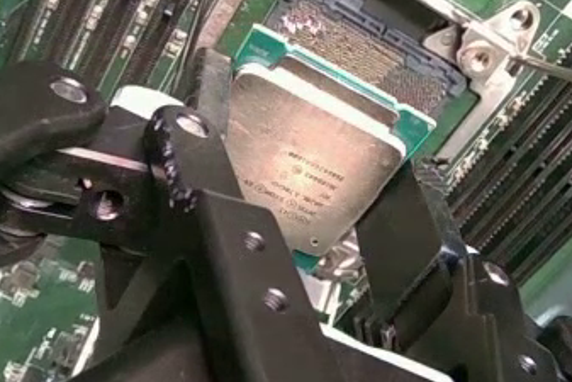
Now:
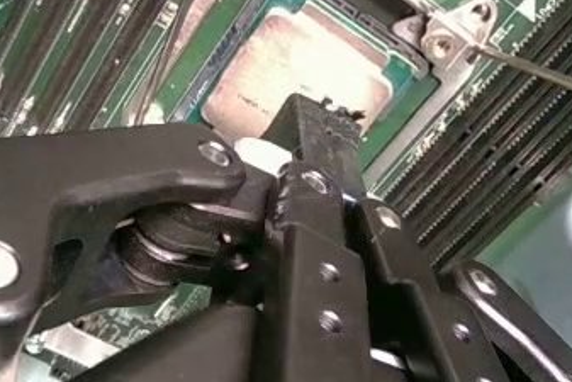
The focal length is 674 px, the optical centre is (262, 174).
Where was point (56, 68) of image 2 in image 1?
hidden
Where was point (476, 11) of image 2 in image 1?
[515, 17]
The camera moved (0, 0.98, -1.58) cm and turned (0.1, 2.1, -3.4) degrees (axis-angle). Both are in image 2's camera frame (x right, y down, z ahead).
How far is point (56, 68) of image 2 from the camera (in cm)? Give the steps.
In image 1: hidden, so can't triangulate
Estimated depth ≈ 18.7 cm
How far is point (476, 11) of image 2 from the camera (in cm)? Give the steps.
In image 1: (515, 17)
Lens distortion: small
With the camera's turn undone = (515, 17) rotated by (-0.1, -2.1, 3.4) degrees = (496, 35)
Parallax in y = 35 - 11 = 24 px
Pixels from centre = 35 - 174 = -139 px
Depth = (focal length × move down - pixels from centre × move ahead) / parallax = (674 × 0.98 - (-139) × (-1.58)) / 24 = (660.52 - 219.62) / 24 = 440.9 / 24 = 18.4 cm
